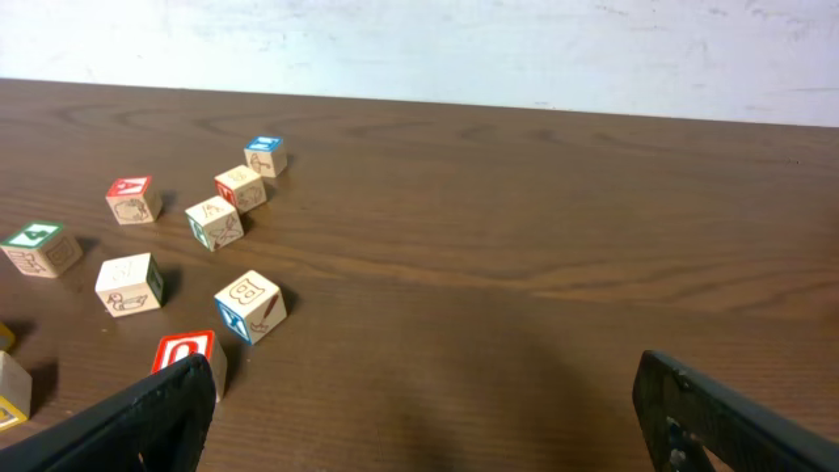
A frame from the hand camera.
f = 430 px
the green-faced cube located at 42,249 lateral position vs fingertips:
Left by 27.2 cm.
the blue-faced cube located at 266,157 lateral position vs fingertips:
Left by 14.7 cm.
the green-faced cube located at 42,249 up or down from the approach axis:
Down.
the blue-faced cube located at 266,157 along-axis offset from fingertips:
33.3 cm.
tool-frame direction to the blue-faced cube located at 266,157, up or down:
Down.
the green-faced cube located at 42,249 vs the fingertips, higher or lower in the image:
Higher.
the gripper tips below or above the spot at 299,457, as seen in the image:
Above.
